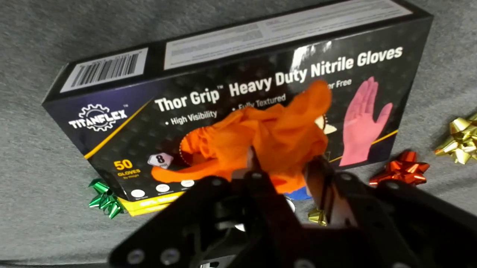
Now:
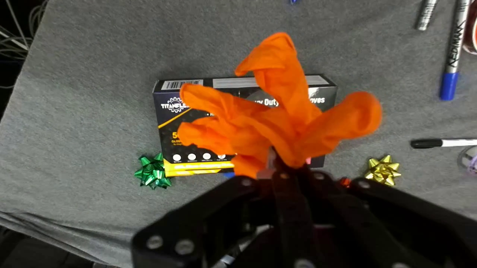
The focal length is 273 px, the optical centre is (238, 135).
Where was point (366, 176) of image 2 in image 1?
[445, 146]
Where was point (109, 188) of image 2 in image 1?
[67, 220]
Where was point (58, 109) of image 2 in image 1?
out of view
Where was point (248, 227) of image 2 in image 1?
on the gripper
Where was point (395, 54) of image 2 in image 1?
out of view
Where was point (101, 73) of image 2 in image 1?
out of view
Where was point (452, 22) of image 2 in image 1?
out of view
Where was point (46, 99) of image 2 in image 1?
out of view
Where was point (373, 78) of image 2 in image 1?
out of view
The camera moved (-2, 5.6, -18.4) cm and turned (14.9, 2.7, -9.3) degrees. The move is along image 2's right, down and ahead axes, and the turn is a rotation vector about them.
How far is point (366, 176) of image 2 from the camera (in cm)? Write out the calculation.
Same point in image 1: (445, 146)
Lens distortion: small
Without the rotation = (445, 146) rotated by (-14.9, -2.7, 9.3) degrees = (427, 252)
Disparity in y = 252 − 176 = 76 px
Pixels from centre = 252 − 135 = 117 px
Depth = (focal length × move down − pixels from centre × move ahead) / disparity = (273 × 5.6 − 117 × (-18.4)) / 76 = (1528.8 − (-2152.8)) / 76 = 3681.6 / 76 = 48.4 cm
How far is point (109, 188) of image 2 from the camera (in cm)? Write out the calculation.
Same point in image 1: (67, 220)
Lens distortion: small
Without the rotation = (67, 220) rotated by (-14.9, -2.7, 9.3) degrees = (8, 275)
Disparity in x = 8 − 109 = -101 px
Pixels from centre = 8 − 238 = -230 px
Depth = (focal length × move right − pixels from centre × move ahead) / disparity = (273 × (-2) − (-230) × (-18.4)) / (-101) = (-546 − 4232) / (-101) = -4778 / (-101) = 47.3 cm
